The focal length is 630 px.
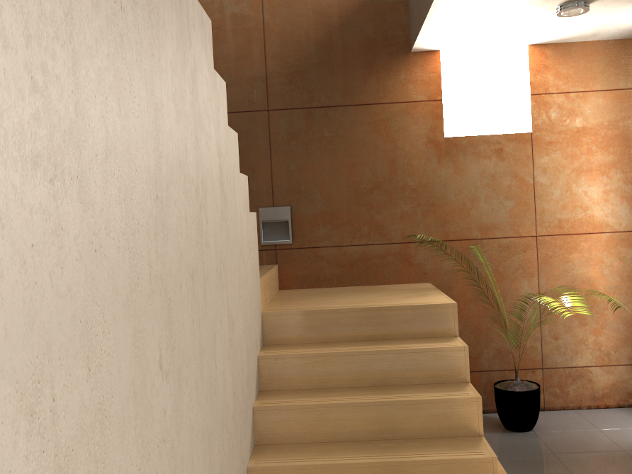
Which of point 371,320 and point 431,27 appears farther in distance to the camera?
point 431,27

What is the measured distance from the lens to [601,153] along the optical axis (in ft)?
14.1

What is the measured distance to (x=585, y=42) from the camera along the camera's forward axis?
4.27 metres

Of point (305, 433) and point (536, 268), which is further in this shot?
point (536, 268)

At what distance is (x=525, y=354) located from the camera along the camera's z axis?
4.35 m

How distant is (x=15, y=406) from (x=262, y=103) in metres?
3.71

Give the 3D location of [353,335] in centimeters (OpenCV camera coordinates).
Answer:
(20, 53, 339)

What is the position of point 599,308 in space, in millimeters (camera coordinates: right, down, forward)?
(1950, 491, 4325)

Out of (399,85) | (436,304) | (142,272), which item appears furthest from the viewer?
(399,85)

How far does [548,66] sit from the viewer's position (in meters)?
4.28

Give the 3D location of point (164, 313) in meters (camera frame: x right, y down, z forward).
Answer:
(-0.37, 0.19, 1.56)

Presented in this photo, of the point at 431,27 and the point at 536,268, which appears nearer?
the point at 431,27

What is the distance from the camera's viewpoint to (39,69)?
950 mm

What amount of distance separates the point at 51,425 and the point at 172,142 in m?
0.94

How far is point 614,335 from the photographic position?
4.33 metres

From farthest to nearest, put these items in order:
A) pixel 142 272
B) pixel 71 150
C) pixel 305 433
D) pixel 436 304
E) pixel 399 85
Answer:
pixel 399 85 → pixel 436 304 → pixel 305 433 → pixel 142 272 → pixel 71 150

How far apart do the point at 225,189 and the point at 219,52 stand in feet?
7.18

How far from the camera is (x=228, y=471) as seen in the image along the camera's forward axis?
7.44ft

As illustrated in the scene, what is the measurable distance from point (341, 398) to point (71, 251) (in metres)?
2.13

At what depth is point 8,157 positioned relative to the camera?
0.85 m

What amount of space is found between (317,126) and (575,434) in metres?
2.59

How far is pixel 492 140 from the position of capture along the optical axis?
4.31 m

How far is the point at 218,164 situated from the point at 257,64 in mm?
2188
